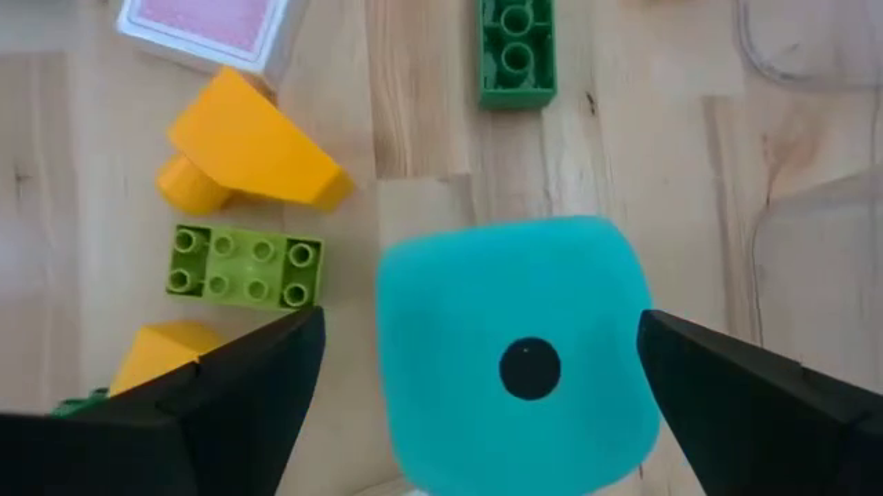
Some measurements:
Q: Exercise: find the lateral displacement from the fingertips to the yellow block at pixel (170, 345).
A: Left by 115 mm
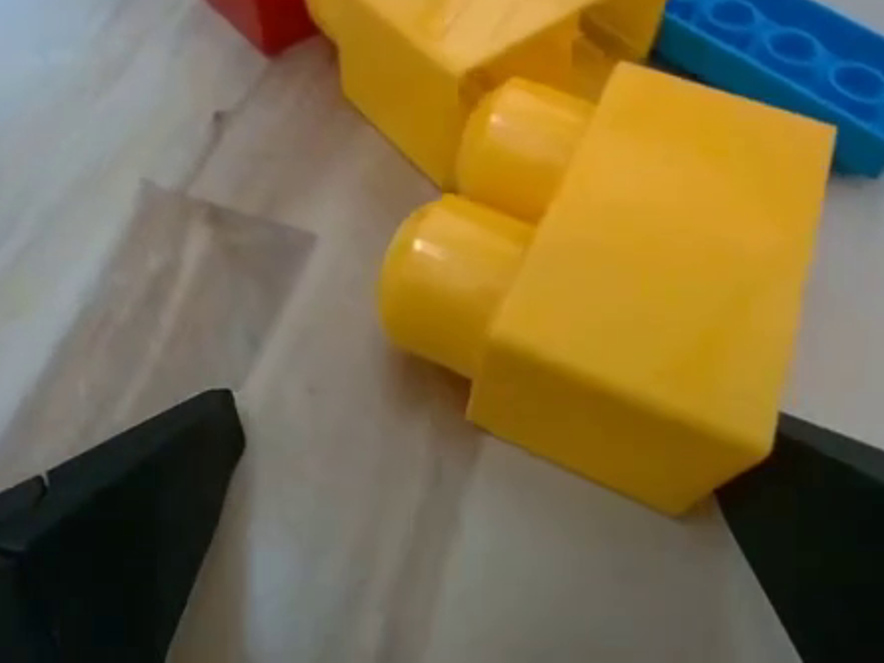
Q: Exercise: find the lateral displacement from the fingertips to the yellow block at pixel (624, 351).
A: Right by 16 mm
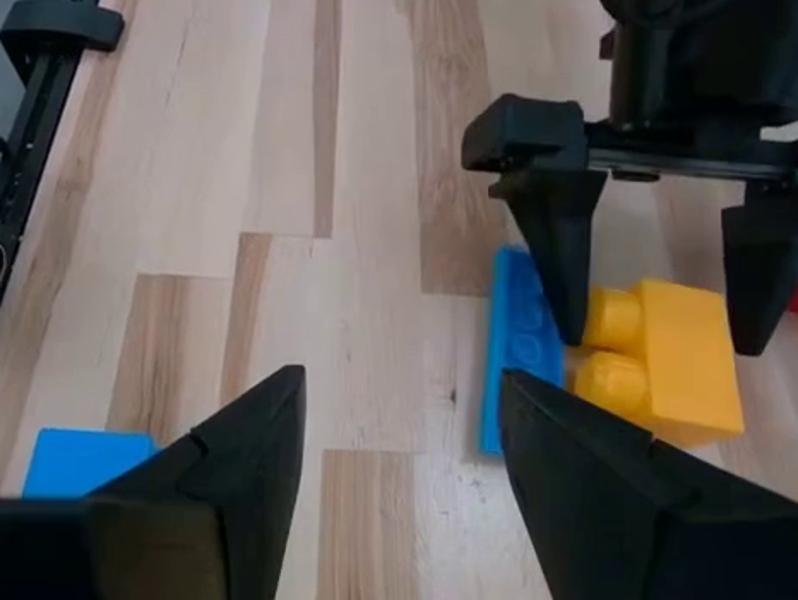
Q: Exercise: find the lateral displacement from the fingertips to the yellow block at pixel (656, 376).
A: Right by 114 mm
